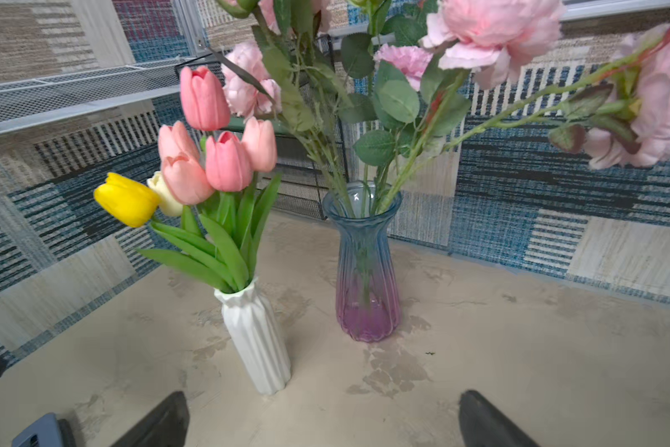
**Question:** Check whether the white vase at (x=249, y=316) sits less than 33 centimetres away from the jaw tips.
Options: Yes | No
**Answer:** Yes

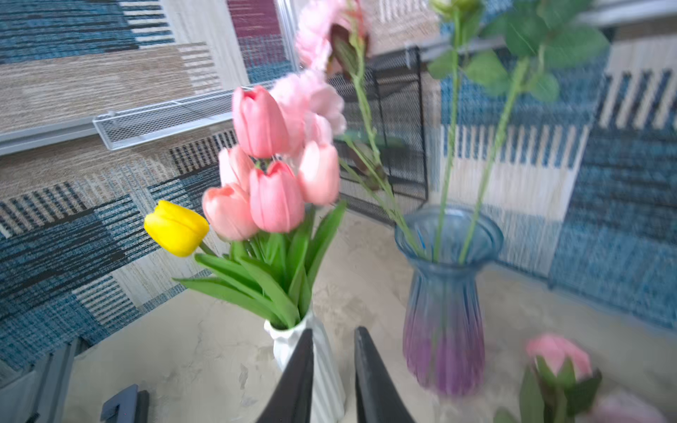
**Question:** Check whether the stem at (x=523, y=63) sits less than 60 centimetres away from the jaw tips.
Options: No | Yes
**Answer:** Yes

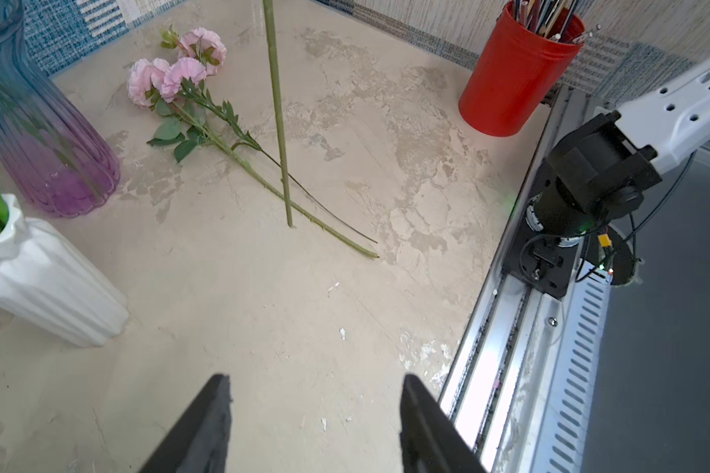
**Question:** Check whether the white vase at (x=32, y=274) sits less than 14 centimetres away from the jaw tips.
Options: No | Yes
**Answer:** No

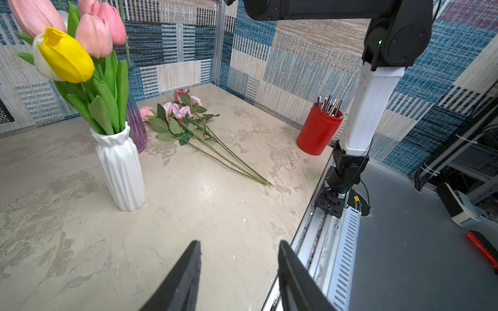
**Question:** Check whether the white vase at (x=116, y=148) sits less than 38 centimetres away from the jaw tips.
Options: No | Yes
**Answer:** Yes

